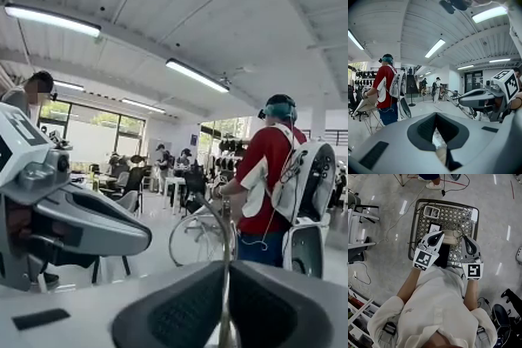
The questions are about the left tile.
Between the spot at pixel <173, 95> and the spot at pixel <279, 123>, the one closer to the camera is the spot at pixel <279, 123>.
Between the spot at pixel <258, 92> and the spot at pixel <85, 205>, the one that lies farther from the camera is the spot at pixel <258, 92>.
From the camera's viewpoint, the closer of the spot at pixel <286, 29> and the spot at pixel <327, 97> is the spot at pixel <286, 29>.
